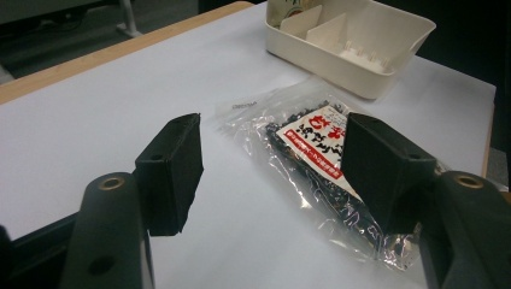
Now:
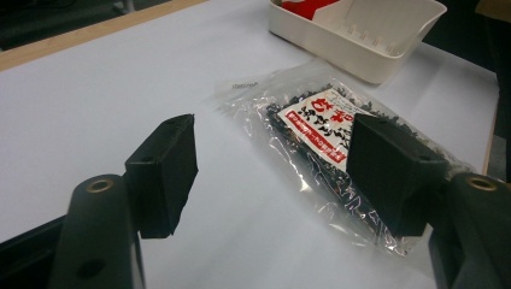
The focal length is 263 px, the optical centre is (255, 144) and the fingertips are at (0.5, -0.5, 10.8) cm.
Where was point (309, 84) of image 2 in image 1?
[306, 102]
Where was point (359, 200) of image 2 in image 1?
[358, 216]
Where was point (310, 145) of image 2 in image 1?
[309, 162]
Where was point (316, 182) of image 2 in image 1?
[315, 199]
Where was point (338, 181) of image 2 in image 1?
[336, 197]
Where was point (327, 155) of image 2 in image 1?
[325, 172]
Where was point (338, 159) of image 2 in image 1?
[336, 176]
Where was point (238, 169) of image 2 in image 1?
[239, 187]
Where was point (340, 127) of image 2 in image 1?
[337, 143]
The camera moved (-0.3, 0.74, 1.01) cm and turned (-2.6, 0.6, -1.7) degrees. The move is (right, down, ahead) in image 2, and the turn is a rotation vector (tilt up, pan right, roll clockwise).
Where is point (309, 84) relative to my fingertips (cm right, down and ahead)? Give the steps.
Same point in image 1: (306, 102)
Lens distortion: small
Without the rotation = (306, 102) rotated by (2.6, -0.6, 1.7) degrees = (305, 91)
Shift in y = 91 - 84 = 7 px, too small to triangulate
Depth ≈ 35.3 cm
Right of the camera = (x - centre x) × depth / focal length = (309 - 255) × 35.3 / 263 = 7.2 cm
Down from the camera = (y - centre y) × depth / focal length = (84 - 144) × 35.3 / 263 = -8.1 cm
Offset = (right, down, depth) - fingertips = (7.2, -8.1, 35.3) - (0.5, -0.5, 10.8) = (6.7, -7.6, 24.5) cm
Would the fingertips close on that exact spot? no
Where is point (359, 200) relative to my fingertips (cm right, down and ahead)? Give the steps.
Same point in image 1: (358, 216)
Lens distortion: small
Without the rotation = (358, 216) rotated by (2.6, -0.6, 1.7) degrees = (352, 206)
Shift in x = 352 - 359 = -7 px, too small to triangulate
Depth ≈ 23.5 cm
Right of the camera = (x - centre x) × depth / focal length = (359 - 255) × 23.5 / 263 = 9.3 cm
Down from the camera = (y - centre y) × depth / focal length = (200 - 144) × 23.5 / 263 = 5.0 cm
Offset = (right, down, depth) - fingertips = (9.3, 5.0, 23.5) - (0.5, -0.5, 10.8) = (8.8, 5.5, 12.7) cm
Would the fingertips close on that exact spot? no
